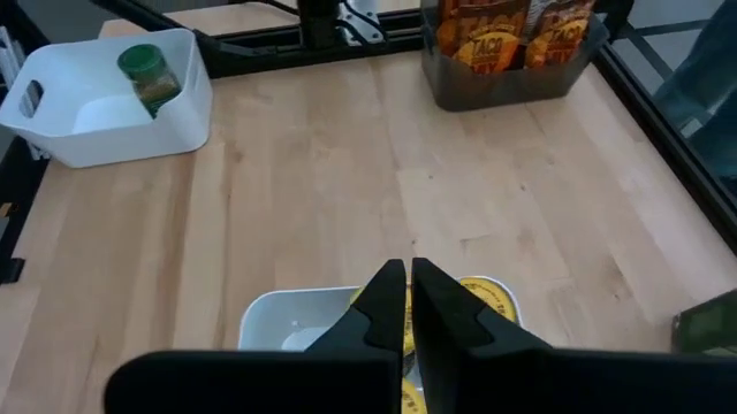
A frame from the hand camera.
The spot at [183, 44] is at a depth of 18 in.
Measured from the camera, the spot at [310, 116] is 19 in away.
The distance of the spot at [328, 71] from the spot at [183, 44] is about 7 in.
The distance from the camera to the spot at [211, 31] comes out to 23 in.
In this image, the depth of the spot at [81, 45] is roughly 18 in.
